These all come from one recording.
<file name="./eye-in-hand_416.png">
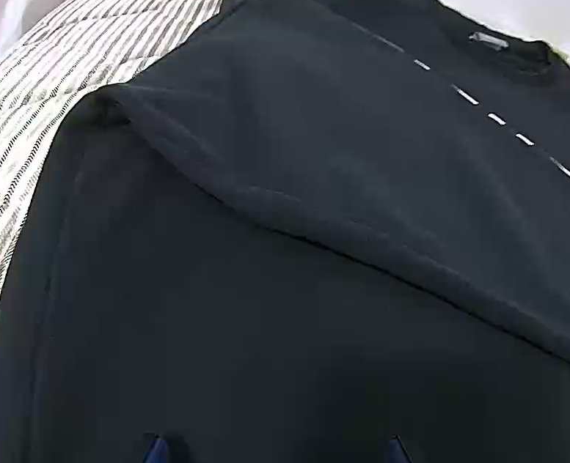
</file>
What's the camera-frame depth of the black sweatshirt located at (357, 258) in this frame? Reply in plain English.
The camera is 0.173 m from the black sweatshirt located at (357, 258).

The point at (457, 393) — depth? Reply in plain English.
0.140 m.

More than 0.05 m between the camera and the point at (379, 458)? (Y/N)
Y

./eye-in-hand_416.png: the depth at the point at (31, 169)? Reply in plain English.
Depth: 0.192 m.

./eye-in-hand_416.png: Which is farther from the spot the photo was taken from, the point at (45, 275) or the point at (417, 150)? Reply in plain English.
The point at (417, 150) is the more distant one.

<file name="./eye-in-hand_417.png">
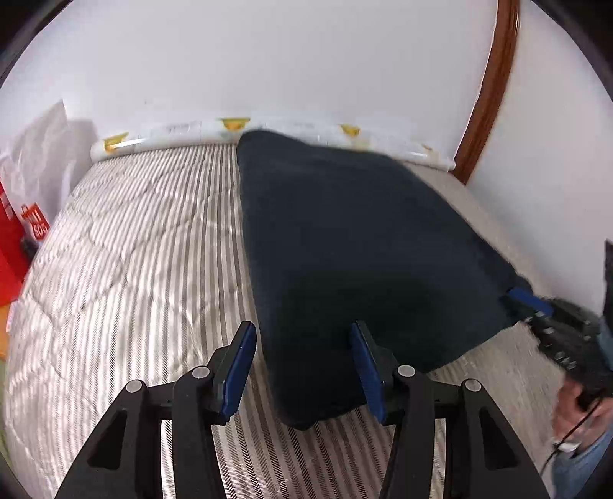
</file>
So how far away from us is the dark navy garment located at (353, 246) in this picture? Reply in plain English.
That's 0.160 m.

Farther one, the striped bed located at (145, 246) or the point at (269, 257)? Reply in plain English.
The striped bed located at (145, 246), I'd say.

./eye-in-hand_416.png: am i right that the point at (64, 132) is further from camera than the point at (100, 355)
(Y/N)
Y

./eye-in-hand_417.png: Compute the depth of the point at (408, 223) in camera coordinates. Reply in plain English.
About 0.191 m from the camera.

